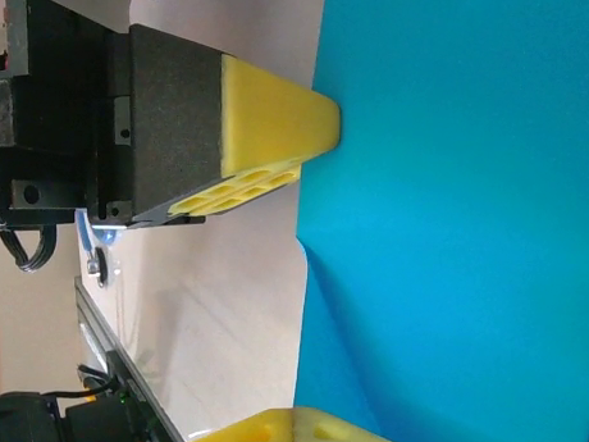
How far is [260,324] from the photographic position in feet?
0.829

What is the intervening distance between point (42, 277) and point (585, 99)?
29.04 inches

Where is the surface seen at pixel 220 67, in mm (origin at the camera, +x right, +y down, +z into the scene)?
(-21, -44, 147)

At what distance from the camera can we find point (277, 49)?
214mm

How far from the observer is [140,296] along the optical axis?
0.443 m

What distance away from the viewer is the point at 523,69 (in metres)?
0.121

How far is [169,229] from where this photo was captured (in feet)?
1.164

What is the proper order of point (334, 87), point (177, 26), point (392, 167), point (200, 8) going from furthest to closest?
point (177, 26), point (200, 8), point (334, 87), point (392, 167)

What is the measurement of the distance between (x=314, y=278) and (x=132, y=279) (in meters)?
0.312

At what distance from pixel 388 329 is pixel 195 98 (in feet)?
0.307

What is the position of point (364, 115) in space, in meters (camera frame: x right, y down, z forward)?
(0.023, -0.034, 0.165)

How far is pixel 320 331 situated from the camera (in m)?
0.185

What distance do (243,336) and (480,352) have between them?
0.160m

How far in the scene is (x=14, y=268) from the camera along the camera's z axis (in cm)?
68.2

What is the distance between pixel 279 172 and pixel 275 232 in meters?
0.064

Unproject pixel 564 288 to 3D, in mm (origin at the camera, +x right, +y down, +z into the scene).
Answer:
(62, 16, 115)

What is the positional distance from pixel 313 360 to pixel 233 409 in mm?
129

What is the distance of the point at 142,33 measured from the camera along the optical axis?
15.6 cm

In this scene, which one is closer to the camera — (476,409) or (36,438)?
(476,409)

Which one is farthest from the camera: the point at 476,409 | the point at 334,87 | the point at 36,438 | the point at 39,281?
the point at 39,281

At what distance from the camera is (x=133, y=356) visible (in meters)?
0.493

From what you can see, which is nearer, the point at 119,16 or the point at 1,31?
the point at 1,31
